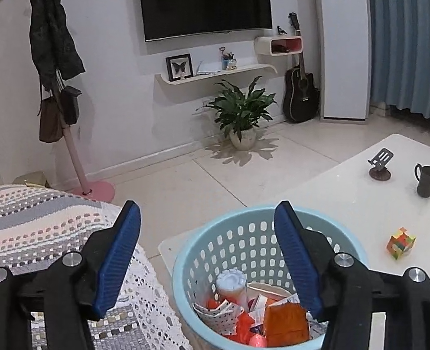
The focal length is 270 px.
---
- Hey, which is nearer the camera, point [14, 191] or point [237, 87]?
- Point [14, 191], it seems.
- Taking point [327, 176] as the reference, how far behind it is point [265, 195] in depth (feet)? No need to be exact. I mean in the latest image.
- Point [265, 195] is 2 ft farther back.
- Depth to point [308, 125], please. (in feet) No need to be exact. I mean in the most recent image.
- Maybe 8 ft.
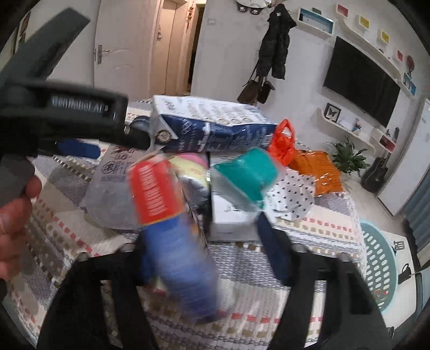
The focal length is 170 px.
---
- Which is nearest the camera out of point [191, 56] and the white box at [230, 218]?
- The white box at [230, 218] is nearer the lens.
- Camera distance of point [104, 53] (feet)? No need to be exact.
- Estimated at 3 ft.
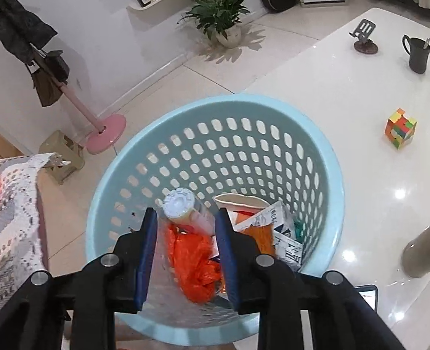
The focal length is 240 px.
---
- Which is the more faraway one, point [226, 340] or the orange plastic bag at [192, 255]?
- The orange plastic bag at [192, 255] sits farther back.
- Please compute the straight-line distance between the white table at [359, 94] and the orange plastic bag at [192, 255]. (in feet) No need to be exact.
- roughly 2 ft
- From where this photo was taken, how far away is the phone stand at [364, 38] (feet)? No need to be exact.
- It's 2 ft away.
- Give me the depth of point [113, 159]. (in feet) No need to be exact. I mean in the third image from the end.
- Around 6 ft.
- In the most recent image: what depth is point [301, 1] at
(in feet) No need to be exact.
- It's roughly 5 ft from the lens.
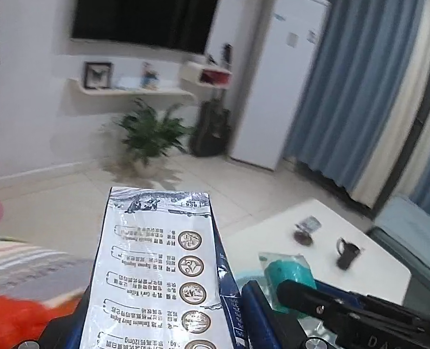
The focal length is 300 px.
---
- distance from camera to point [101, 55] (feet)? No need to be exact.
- About 5 ft from the camera.
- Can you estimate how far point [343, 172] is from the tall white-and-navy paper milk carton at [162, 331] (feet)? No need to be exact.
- 9 ft
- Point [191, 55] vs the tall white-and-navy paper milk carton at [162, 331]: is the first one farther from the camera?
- yes
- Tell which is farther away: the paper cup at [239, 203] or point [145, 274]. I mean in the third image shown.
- The paper cup at [239, 203] is further.
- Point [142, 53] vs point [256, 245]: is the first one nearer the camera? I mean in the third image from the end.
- no
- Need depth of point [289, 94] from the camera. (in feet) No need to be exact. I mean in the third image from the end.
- The camera is 5 ft from point [289, 94].
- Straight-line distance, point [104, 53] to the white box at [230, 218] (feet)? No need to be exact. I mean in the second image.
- That's roughly 6 ft.
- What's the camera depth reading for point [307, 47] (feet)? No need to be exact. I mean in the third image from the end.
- Looks like 3 ft.
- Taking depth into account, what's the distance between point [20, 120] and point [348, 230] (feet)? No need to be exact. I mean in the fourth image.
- It comes to 6 ft.
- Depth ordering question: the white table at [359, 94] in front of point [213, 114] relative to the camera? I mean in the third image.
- no
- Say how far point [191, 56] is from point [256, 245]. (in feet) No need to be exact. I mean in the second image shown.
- About 11 ft apart.
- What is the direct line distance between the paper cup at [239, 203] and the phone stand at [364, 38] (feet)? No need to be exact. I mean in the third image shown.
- roughly 2 ft
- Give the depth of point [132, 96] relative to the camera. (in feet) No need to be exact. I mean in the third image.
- Close to 6 ft.
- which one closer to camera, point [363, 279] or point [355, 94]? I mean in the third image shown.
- Looks like point [363, 279].
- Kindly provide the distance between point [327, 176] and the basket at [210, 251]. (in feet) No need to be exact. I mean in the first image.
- About 2 ft apart.
